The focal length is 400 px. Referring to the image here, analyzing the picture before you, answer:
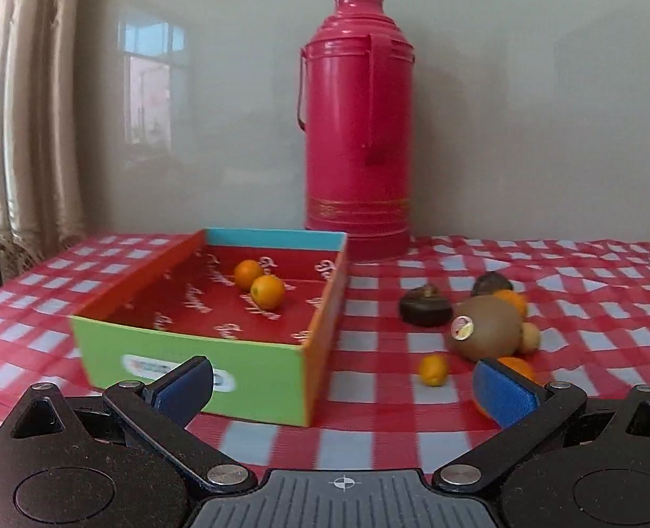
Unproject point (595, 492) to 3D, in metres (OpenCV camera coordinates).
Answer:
(0.044, 0.038, 0.046)

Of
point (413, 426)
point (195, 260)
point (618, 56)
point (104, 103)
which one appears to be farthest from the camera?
point (104, 103)

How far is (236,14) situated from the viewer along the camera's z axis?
0.553 m

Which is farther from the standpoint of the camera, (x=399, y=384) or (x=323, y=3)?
(x=323, y=3)

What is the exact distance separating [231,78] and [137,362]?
0.519m

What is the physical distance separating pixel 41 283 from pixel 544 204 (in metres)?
0.762

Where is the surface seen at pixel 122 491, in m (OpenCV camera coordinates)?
(-0.034, 0.037, 0.052)

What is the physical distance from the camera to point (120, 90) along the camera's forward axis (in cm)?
61.3

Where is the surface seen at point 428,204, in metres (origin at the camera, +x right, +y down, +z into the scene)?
(0.163, -0.094, 0.612)

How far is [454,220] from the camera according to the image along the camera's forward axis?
24.19 inches

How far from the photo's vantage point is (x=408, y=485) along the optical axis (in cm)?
5.8

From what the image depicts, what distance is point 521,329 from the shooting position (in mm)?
267

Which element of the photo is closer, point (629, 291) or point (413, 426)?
point (413, 426)

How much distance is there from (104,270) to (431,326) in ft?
1.343

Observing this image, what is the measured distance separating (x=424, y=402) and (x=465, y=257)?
0.940ft

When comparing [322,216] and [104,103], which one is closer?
[322,216]

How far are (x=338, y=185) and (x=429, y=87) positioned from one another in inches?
9.55

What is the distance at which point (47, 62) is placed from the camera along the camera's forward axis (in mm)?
526

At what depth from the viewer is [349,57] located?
419 mm

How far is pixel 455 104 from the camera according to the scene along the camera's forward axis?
1.834 ft

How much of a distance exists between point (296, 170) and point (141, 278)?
1.200 ft

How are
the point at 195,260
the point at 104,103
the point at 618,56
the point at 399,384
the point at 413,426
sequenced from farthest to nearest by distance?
the point at 104,103, the point at 618,56, the point at 195,260, the point at 399,384, the point at 413,426

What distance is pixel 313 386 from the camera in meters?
0.230
